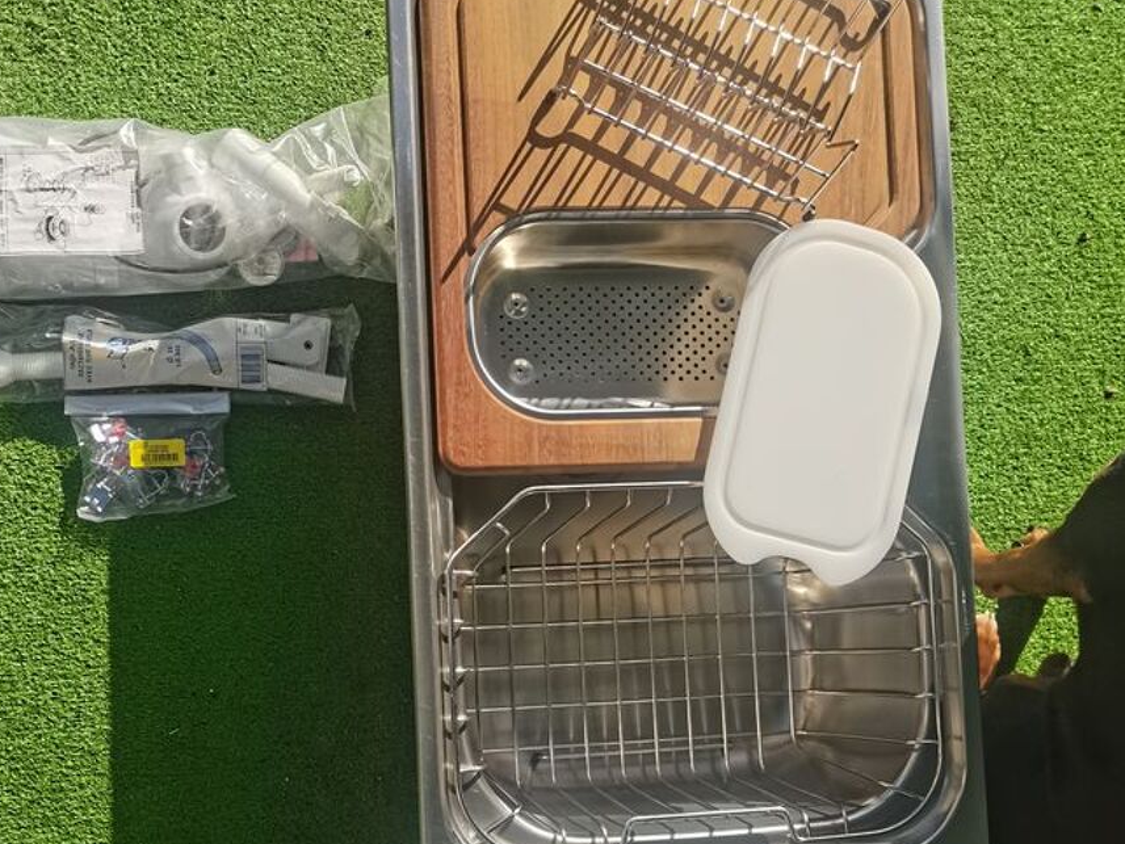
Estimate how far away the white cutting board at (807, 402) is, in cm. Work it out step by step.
Opposite edges: (860, 224), (789, 561)
Actual size ≈ 29.7 cm
Apparent size = √((860 - 789)² + (561 - 224)²) = 344 px
Focal length ≈ 1310 px
Depth = focal length · actual size / apparent size = 1310 · 29.7 / 344 = 113.1 cm
